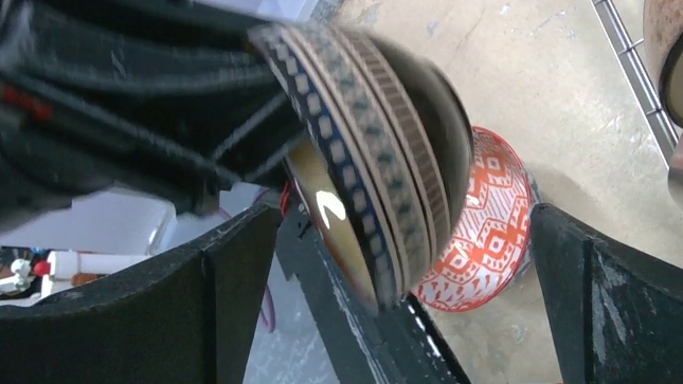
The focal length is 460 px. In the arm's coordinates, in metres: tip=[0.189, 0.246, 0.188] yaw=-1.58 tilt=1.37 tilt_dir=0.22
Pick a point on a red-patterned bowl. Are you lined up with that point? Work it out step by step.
Red-patterned bowl: pixel (484, 256)
Going straight down, the gripper lands at: (635, 265)
Gap right in the image: about -0.098 m
Gap up in the image: about 0.017 m
Image right, in the arm's axes = (cos(yaw), sin(yaw)) = (cos(-1.58), sin(-1.58)) = (-0.009, -1.000)
Image up, in the arm's axes = (-sin(yaw), cos(yaw)) = (1.000, -0.009)
Move = gap right * image right + gap up * image up = -0.098 * (-0.009, -1.000) + 0.017 * (1.000, -0.009) = (0.018, 0.098) m
New position = tip + move = (0.189, 0.246) + (0.018, 0.098) = (0.207, 0.344) m
Distance to move = sqrt(0.018^2 + 0.098^2) = 0.100 m
Lined up (within 0.02 m)? 0.100 >= 0.02, so no
